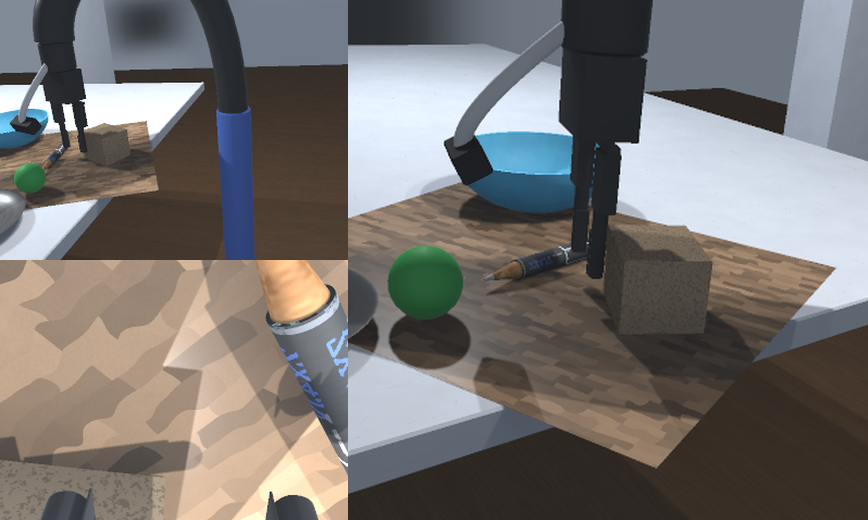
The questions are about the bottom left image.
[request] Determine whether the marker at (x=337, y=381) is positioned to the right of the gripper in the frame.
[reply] Yes
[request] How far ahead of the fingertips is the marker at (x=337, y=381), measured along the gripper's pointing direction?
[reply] 8mm
